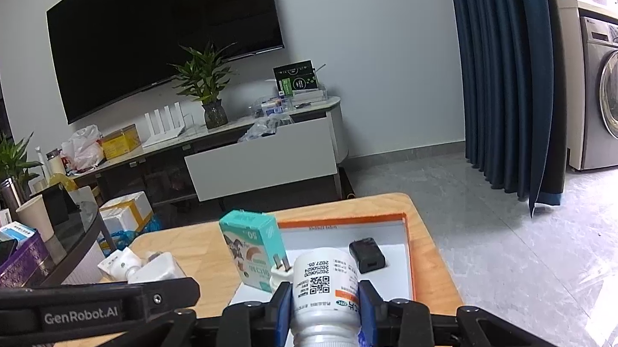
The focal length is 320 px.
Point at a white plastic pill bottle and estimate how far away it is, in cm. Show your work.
Position in the image: (326, 311)
Edge pixels: (292, 312), (358, 311)
Size in the image = sqrt((358 - 292)^2 + (312 - 311)^2) = 66 px
Physical size: about 2.5 cm
Distance = focal length * physical size / size in the image = 320 * 2.5 / 66 = 12.1 cm
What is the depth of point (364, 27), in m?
1.395
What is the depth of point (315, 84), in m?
1.453
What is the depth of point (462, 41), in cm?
127.9
